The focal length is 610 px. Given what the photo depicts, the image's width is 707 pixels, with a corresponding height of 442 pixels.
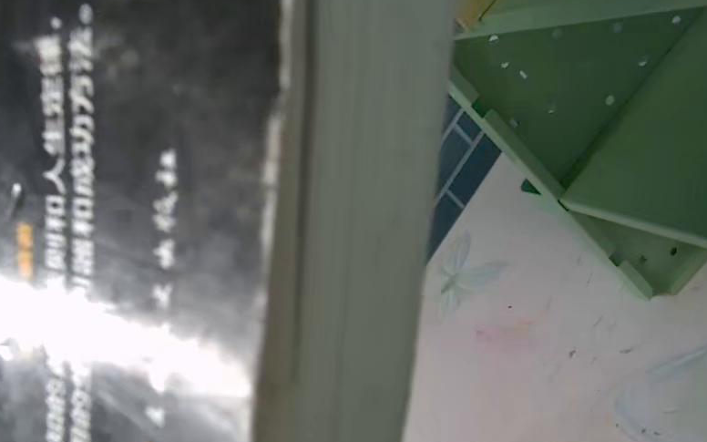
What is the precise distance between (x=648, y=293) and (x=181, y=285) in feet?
1.638

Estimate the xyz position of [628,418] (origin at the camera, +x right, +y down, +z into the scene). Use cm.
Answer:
(18.3, 13.0, 46.5)

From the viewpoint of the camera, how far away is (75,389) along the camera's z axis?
0.223 feet

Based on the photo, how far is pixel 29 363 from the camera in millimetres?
73

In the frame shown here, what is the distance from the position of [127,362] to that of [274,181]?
0.089ft

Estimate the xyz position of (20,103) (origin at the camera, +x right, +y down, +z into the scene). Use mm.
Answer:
(-40, -13, 69)

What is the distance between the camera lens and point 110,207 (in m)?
0.062

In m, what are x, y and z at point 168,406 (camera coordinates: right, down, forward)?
(-0.019, 0.018, 0.060)

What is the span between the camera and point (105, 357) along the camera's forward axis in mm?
65

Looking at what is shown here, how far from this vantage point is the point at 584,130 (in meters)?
0.458

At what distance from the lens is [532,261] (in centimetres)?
63.8

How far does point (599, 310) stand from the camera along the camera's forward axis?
21.37 inches

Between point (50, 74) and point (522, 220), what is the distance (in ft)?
2.135

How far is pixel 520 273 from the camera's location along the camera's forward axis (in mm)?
636

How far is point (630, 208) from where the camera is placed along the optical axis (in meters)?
0.402

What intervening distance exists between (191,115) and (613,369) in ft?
1.638

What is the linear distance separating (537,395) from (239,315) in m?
0.515

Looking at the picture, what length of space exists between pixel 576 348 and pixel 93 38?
1.719 feet
